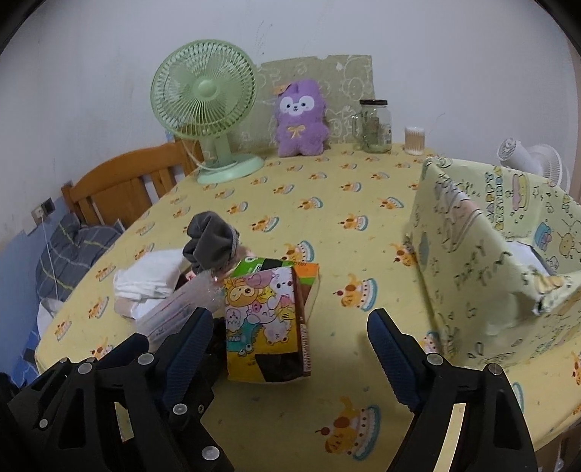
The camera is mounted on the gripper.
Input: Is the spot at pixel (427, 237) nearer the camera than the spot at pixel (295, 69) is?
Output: yes
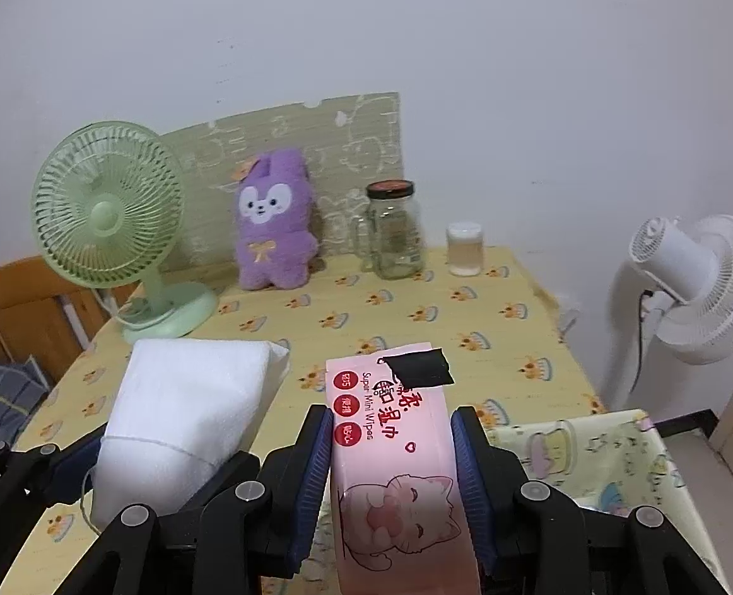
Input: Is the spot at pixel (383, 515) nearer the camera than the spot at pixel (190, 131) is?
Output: yes
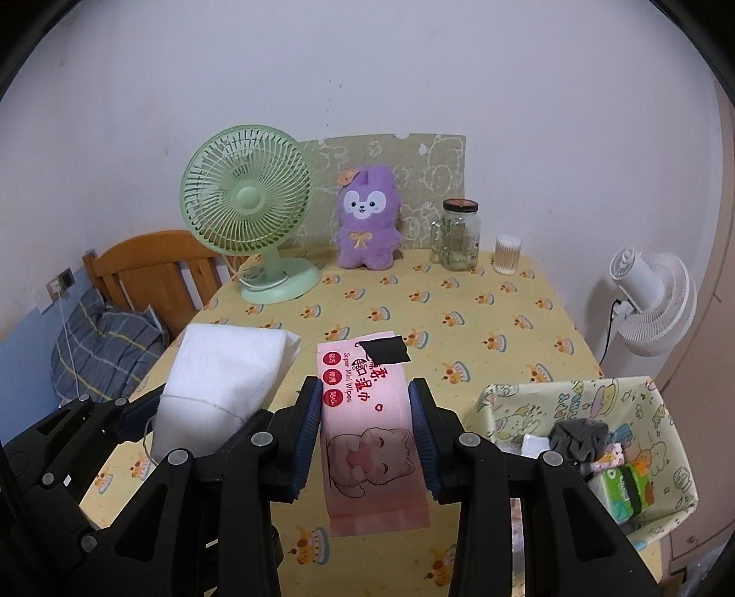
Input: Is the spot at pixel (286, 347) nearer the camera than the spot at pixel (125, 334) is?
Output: yes
